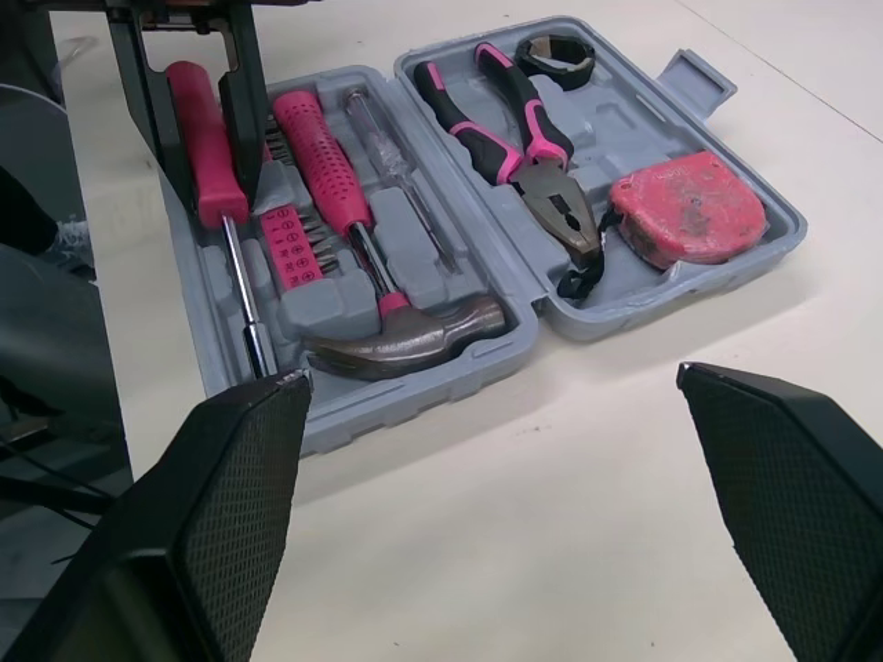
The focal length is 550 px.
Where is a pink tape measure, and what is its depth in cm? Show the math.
Position in the image: (690, 207)
Edges: (620, 232), (756, 194)
Span in the image = √((756 - 620)² + (232 - 194)²) = 141 px
Physical span ≈ 6.1 cm
Distance = focal length · physical span / span in the image = 550 · 6.1 / 141 = 23.8 cm
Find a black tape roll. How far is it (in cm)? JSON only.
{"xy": [555, 57], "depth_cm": 32.7}
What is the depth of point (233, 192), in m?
0.217
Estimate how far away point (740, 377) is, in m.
0.087
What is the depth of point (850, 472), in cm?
6.1
